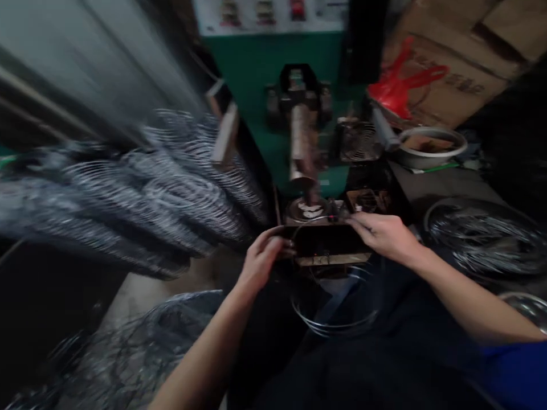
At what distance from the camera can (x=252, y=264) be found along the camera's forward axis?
0.332m

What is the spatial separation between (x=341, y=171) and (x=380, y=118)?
0.420m

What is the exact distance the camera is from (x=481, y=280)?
1.308 ft

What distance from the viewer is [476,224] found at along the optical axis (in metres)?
0.442

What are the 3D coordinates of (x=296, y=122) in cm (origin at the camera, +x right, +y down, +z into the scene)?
(5.0, -22.6, 37.1)

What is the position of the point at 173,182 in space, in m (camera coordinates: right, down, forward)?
(-0.312, -0.098, 0.702)

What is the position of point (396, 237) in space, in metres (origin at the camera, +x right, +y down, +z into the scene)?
(0.172, 0.061, 0.216)

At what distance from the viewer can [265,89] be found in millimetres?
457

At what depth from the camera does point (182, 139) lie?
774 mm

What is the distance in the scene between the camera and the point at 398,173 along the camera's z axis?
0.735 m

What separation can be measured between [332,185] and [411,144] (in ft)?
1.475

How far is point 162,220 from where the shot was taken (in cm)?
83.1

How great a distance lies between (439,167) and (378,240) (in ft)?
2.721

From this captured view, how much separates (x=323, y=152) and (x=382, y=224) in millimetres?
494

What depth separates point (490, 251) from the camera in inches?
15.77

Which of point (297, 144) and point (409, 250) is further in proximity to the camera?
point (297, 144)

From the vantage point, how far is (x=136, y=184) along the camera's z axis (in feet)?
2.391

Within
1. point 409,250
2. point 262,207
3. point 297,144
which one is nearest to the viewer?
point 409,250

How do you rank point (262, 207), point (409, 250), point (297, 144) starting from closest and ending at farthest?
point (409, 250)
point (297, 144)
point (262, 207)

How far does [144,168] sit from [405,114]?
0.868 metres

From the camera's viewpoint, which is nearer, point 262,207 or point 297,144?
point 297,144

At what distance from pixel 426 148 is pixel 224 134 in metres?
0.815
